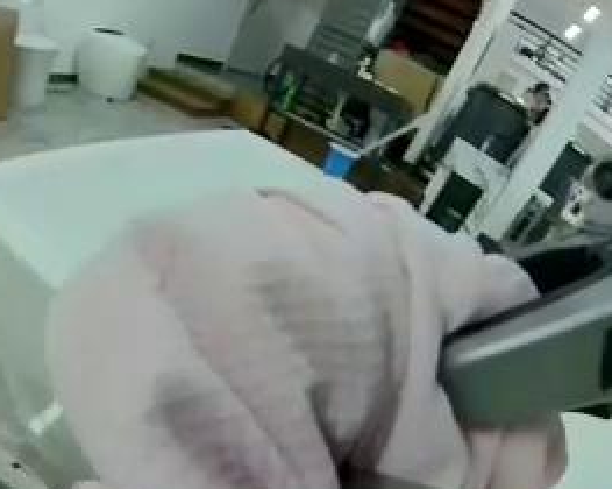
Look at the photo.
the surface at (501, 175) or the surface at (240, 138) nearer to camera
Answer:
the surface at (240, 138)
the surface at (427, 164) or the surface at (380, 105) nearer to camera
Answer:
the surface at (380, 105)
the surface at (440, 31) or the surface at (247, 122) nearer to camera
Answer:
the surface at (247, 122)
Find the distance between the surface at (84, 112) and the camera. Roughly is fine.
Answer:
~2.2 metres
